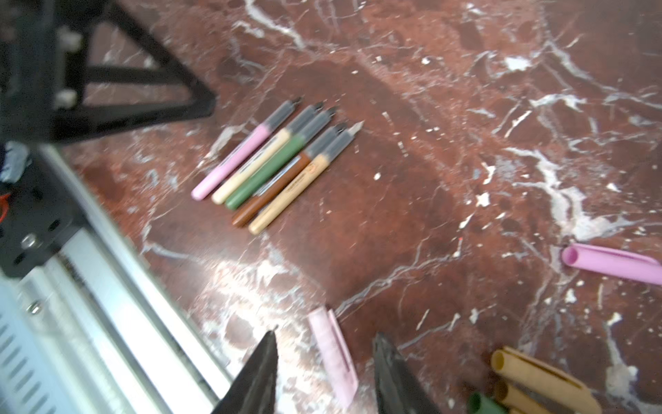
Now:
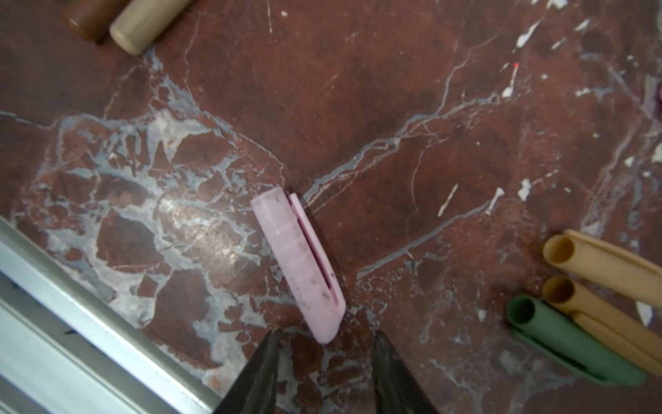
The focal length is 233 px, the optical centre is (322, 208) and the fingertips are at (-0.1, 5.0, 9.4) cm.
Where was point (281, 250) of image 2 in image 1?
[322, 345]
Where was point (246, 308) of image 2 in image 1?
[299, 379]
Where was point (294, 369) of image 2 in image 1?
out of view
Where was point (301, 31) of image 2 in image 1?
[337, 220]
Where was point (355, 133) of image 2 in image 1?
[365, 275]
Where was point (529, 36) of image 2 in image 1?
[467, 222]
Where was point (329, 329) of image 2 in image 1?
[347, 399]
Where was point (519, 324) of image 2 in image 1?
[473, 412]
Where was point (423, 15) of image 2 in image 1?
[402, 211]
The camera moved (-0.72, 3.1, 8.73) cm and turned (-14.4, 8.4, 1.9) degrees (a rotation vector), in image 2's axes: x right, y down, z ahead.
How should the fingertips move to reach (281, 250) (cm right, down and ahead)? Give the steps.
In image 1: (322, 345)
Lens distortion: small, but non-square pixels can throw off triangulation
Depth by eye ≈ 8.7 cm
Right of the camera = (x - centre x) * depth / focal length = (281 - 322) * 8.7 / 233 = -1.5 cm
Down from the camera = (y - centre y) * depth / focal length = (250 - 208) * 8.7 / 233 = 1.6 cm
From the fingertips = (right, down, depth) - fingertips = (-1.5, 1.6, 8.7) - (-0.1, 5.0, 9.4) = (-1.4, -3.4, -0.7) cm
Between the fingers? no
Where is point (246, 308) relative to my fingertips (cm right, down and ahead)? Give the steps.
In image 1: (299, 379)
Lens distortion: small
Corrected for the turn = (299, 379) rotated by (14.4, -8.4, -1.9) degrees = (273, 305)
Disparity in x = 273 - 246 = 27 px
Pixels from centre = 273 - 322 = -49 px
Depth = (focal length * move right - pixels from centre * move ahead) / disparity = (233 * (-0.72) - (-49) * 8.73) / 27 = (-167.76 - (-427.77)) / 27 = 260.01 / 27 = 9.6 cm
Right of the camera ≈ -3.1 cm
Down from the camera ≈ 3.9 cm
From the fingertips = (right, down, depth) - fingertips = (-3.1, 3.9, 9.6) - (-0.1, 5.0, 9.4) = (-3.0, -1.1, 0.2) cm
Between the fingers? maybe
